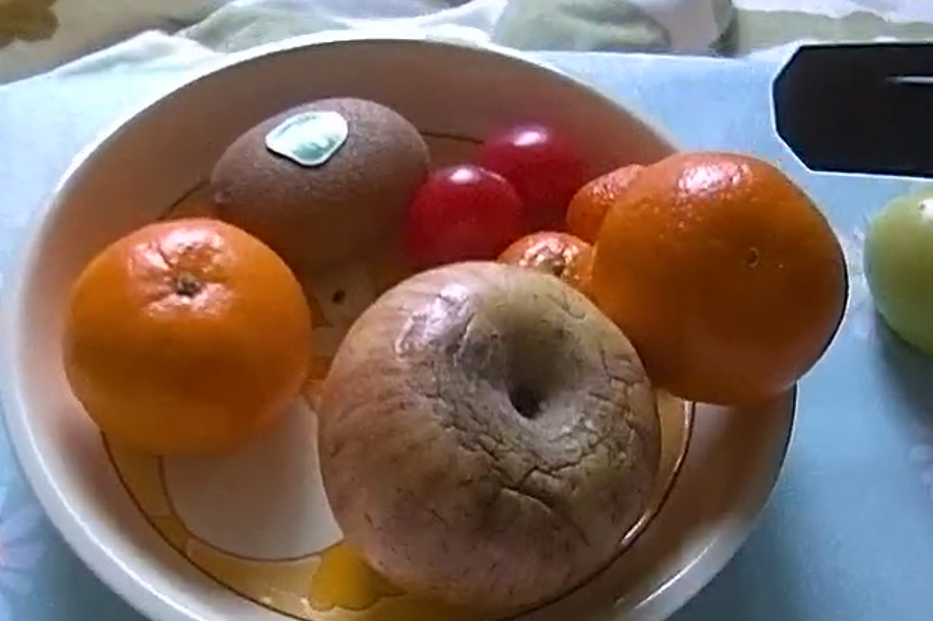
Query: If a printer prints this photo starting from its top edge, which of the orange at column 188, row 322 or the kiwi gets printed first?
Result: the kiwi
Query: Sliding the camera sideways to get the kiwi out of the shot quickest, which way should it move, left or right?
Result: right
